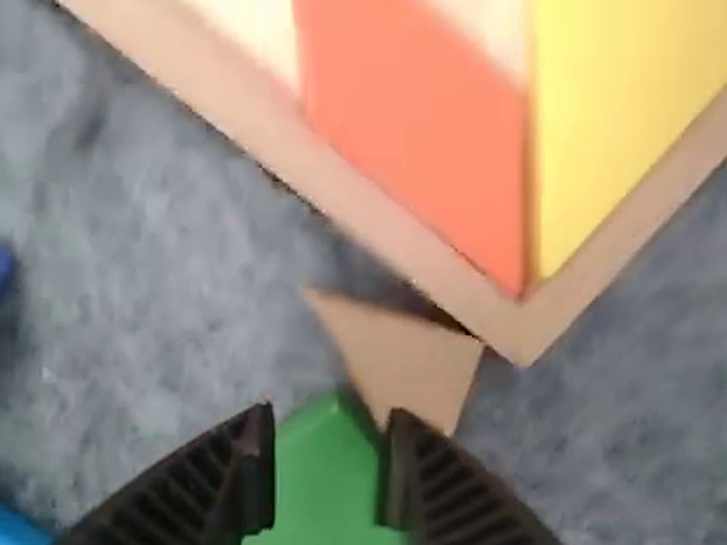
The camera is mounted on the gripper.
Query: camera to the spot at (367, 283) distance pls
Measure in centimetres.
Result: around 14.7 centimetres
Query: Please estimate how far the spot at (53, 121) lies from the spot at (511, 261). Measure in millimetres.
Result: around 83 millimetres
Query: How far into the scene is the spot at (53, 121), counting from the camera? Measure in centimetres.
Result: around 13.3 centimetres
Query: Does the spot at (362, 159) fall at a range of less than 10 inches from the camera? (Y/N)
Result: Y
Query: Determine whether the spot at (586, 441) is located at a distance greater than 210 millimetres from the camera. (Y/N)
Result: N
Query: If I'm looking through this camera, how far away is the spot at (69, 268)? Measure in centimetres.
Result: around 14.0 centimetres
